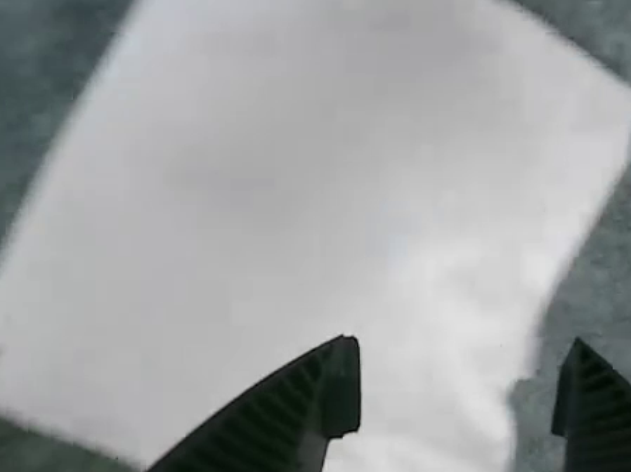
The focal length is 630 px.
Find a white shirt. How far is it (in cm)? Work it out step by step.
Location: (305, 193)
Edges: (68, 120), (551, 297)
Size in pixels = sqrt((551 - 68)^2 + (297 - 120)^2) = 514 px
Real size ≈ 16.5 cm
Distance = focal length * real size / size in pixels = 630 * 16.5 / 514 = 20.2 cm
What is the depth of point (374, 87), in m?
0.204
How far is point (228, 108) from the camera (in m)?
0.193
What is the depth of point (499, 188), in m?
0.218
